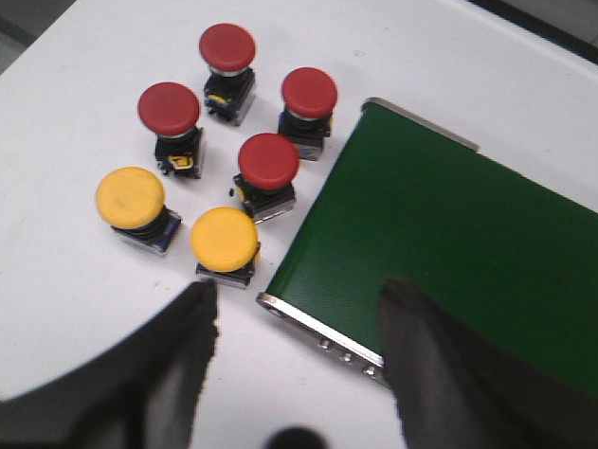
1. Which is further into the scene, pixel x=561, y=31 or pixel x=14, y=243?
pixel x=561, y=31
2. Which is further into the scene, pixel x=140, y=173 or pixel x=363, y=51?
pixel x=363, y=51
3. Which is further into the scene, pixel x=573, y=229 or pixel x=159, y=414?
pixel x=573, y=229
